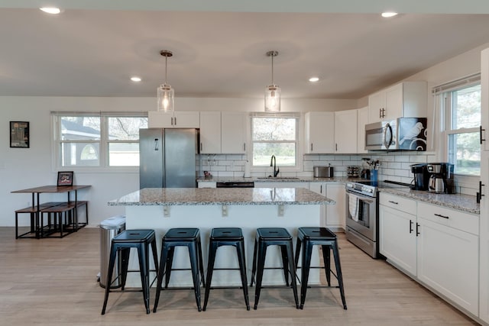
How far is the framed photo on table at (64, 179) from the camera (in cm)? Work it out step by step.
Opposite edges: (57, 178), (73, 178)
Real span ≈ 29.6 cm
Span in pixels = 73 - 57 = 16 px
Focal length ≈ 250 px
Distance = focal length × real span / span in pixels = 250 × 29.6 / 16 = 462.5 cm
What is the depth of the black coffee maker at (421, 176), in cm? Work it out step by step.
Opposite edges: (418, 163), (423, 190)
Real span ≈ 31.2 cm
Span in pixels = √((423 - 418)² + (190 - 163)²) = 27 px
Distance = focal length × real span / span in pixels = 250 × 31.2 / 27 = 288.9 cm
